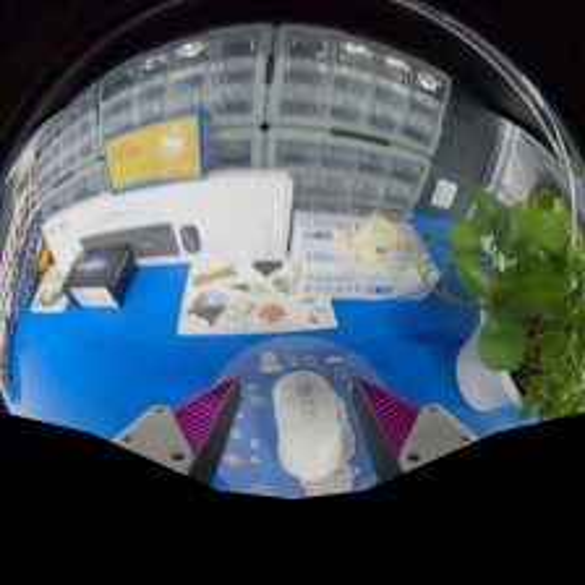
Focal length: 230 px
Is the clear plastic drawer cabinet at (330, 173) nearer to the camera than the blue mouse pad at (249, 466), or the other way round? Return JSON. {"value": "blue mouse pad"}
